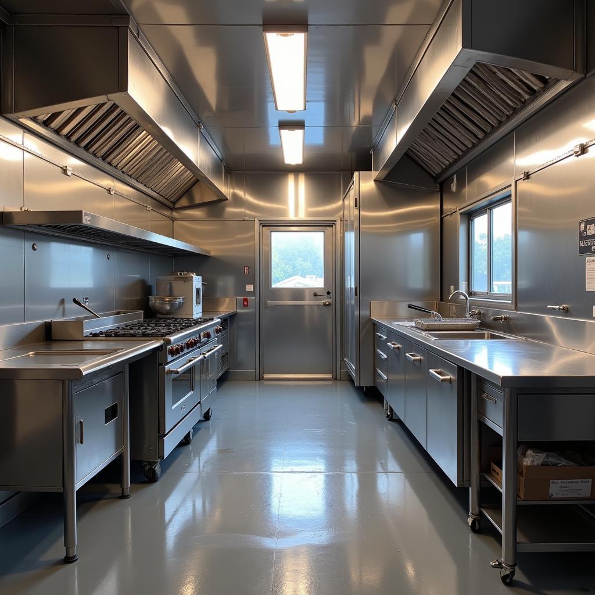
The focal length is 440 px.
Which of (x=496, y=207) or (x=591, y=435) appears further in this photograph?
(x=496, y=207)

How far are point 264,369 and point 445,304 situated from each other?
2.53m

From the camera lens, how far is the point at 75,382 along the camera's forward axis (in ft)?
6.53

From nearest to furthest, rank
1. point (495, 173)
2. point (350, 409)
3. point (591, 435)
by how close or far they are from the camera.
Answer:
1. point (591, 435)
2. point (495, 173)
3. point (350, 409)

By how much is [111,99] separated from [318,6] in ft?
4.14

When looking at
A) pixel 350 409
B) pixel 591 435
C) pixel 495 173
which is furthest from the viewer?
pixel 350 409

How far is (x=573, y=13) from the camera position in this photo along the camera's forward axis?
2.30 m

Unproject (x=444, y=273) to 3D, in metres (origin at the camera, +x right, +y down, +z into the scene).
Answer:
(1.55, -0.25, 4.68)

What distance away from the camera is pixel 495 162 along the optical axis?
3346 millimetres

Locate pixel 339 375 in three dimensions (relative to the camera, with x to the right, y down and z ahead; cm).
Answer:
(55, 101, 581)

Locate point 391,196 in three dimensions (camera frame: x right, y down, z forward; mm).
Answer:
(1006, -1074, 4734)

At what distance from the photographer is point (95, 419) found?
221cm

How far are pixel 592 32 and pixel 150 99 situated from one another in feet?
8.12

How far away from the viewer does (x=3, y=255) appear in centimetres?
244

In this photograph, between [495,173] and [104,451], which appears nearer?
[104,451]

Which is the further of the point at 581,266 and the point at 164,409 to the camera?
the point at 164,409

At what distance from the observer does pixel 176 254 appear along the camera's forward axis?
5.49m

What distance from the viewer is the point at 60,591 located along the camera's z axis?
176cm

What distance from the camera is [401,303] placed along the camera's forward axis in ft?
15.5

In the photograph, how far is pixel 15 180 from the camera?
2525 millimetres

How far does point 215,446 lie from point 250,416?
0.78 metres

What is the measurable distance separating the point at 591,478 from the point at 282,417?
8.82ft

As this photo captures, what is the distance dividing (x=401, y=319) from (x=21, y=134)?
3.44 metres
